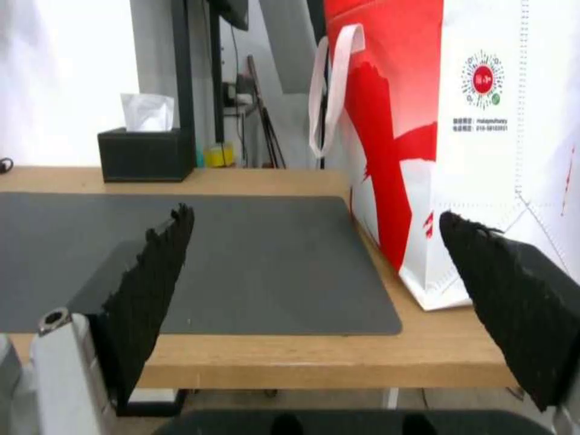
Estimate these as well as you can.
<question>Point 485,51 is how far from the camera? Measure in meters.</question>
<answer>approximately 0.299m</answer>
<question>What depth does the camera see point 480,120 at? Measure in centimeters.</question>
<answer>approximately 30.5cm</answer>
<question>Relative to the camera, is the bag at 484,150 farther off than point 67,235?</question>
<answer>no</answer>
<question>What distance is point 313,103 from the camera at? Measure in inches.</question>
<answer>approximately 17.7in</answer>
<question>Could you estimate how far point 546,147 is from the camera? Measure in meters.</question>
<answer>approximately 0.308m</answer>
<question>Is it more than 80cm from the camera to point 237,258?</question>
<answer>no</answer>
